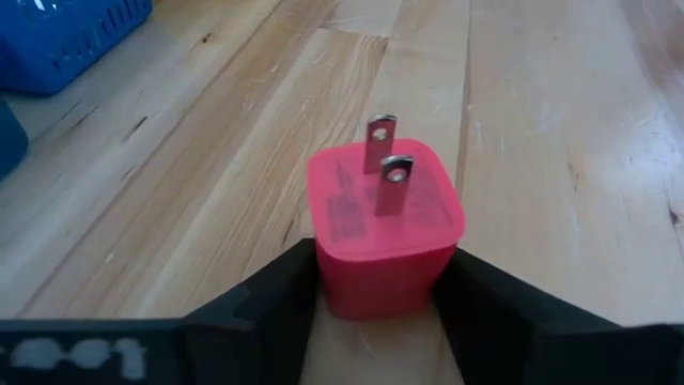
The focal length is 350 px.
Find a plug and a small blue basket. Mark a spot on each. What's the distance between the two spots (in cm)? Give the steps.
Plug: pixel (388, 218), depth ≈ 7.7 cm
Small blue basket: pixel (58, 32), depth ≈ 15.3 cm
Offset in the image plane ≈ 15.8 cm
Depth offset = 15.3 - 7.7 = 7.6 cm
Total distance = √(offset in the image plane² + depth offset²) = √(15.8² + 7.6²) = 17.5 cm
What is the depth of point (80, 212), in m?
0.12
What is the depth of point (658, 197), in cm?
12.7
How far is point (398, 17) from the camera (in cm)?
21.2
